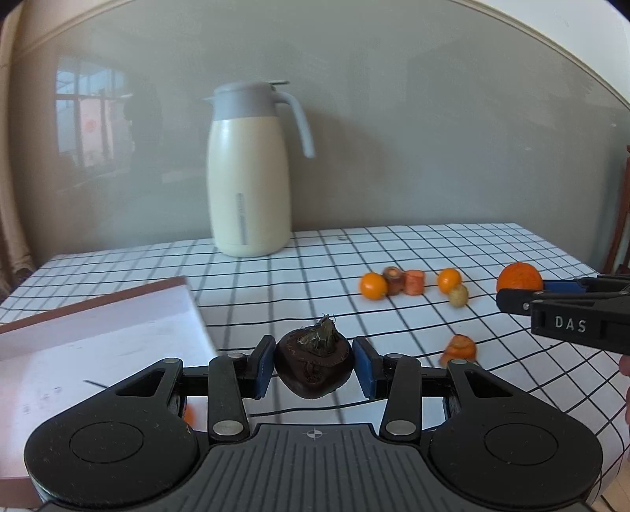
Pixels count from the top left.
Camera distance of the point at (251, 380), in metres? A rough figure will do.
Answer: Around 0.10 m.
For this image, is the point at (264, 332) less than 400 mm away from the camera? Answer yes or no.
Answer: Yes.
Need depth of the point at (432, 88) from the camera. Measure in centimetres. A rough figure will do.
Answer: Around 49 cm.
